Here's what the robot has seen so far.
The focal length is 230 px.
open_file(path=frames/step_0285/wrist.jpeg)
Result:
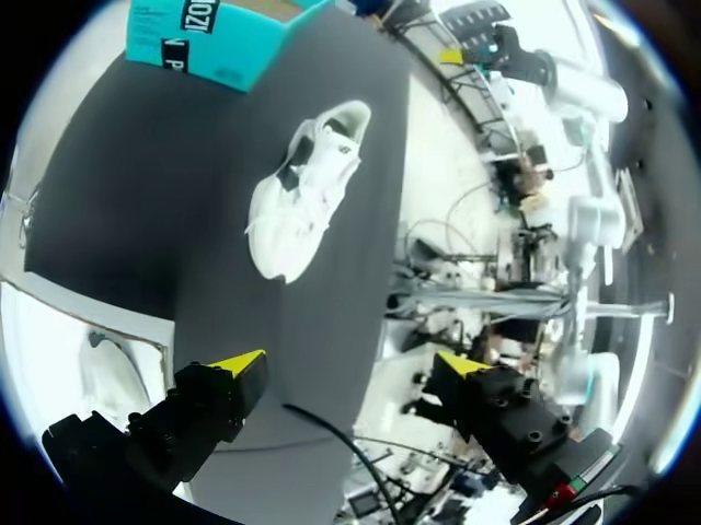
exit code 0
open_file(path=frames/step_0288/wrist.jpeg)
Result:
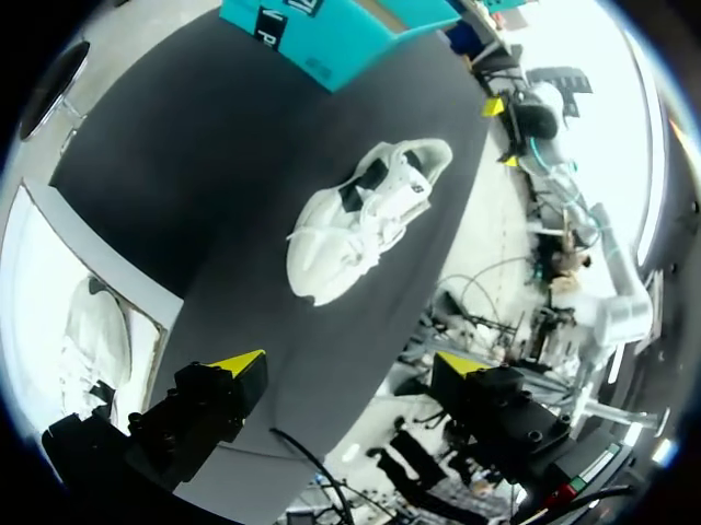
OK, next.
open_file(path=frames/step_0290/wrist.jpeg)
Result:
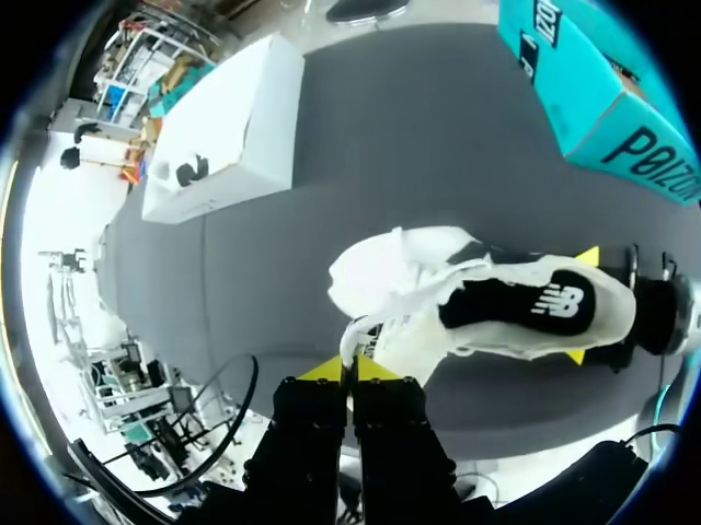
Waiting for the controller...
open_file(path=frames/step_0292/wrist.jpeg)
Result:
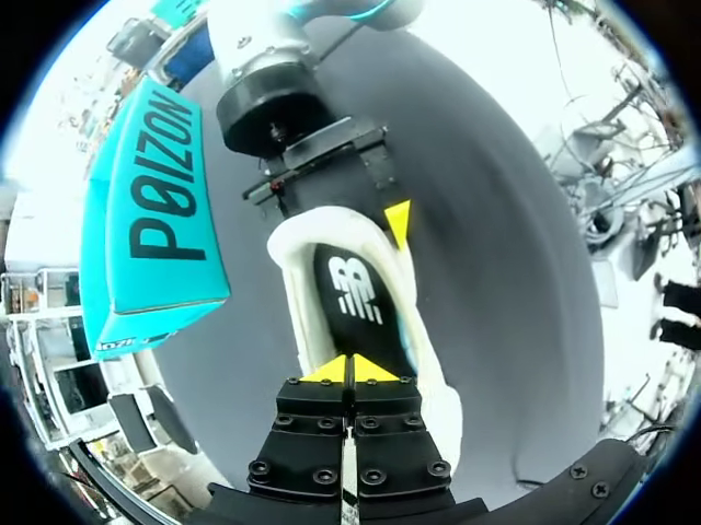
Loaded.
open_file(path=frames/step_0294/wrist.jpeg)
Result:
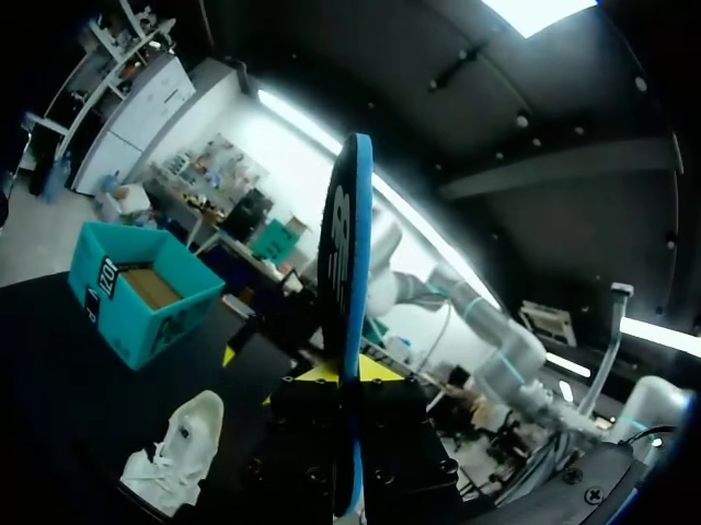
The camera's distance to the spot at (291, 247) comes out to 279.4 cm.
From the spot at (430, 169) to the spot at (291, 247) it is 237.0 cm.
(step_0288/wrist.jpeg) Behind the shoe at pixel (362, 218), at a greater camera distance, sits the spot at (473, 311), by 186.9 cm.
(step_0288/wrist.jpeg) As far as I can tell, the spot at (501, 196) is 222.4 cm from the camera.
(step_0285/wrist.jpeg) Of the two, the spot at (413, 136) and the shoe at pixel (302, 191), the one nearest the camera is the shoe at pixel (302, 191).
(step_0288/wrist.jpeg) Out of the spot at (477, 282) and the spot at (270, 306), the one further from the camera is the spot at (477, 282).
